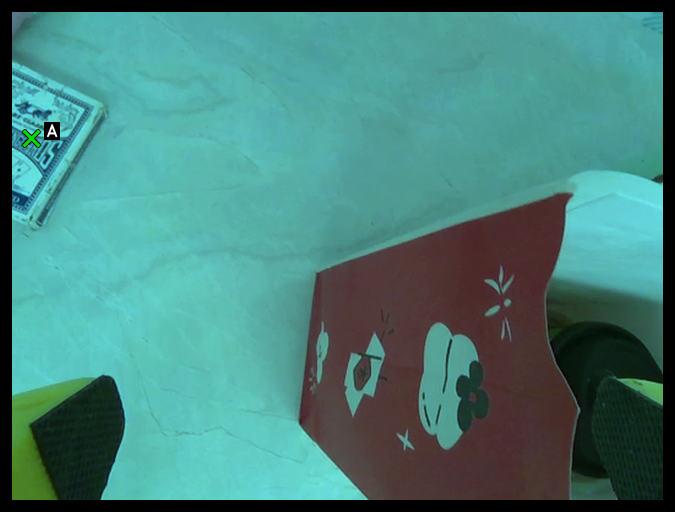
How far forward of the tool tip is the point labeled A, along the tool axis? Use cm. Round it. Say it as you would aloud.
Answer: Twenty-two centimetres
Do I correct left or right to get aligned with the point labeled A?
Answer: Left
